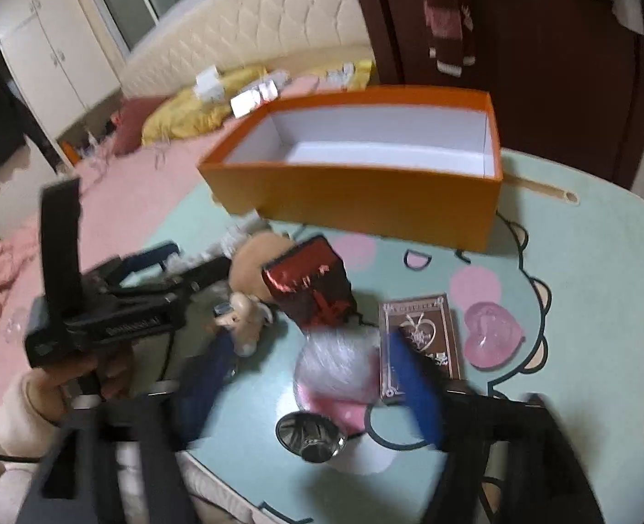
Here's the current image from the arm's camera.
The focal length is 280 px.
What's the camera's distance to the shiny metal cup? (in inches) 4.7 inches
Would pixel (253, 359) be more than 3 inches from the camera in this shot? yes
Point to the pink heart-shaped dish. (494, 335)
